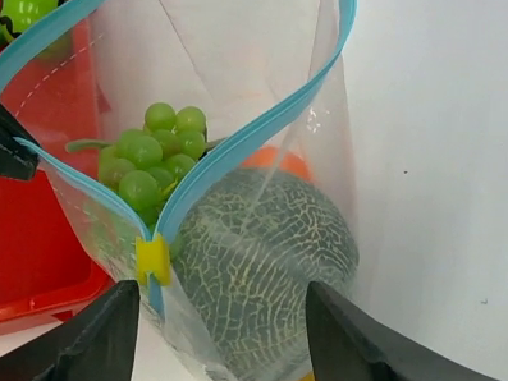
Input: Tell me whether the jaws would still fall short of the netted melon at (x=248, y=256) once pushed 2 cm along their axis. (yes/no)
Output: yes
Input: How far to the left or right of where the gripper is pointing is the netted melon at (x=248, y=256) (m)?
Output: 0.012 m to the right
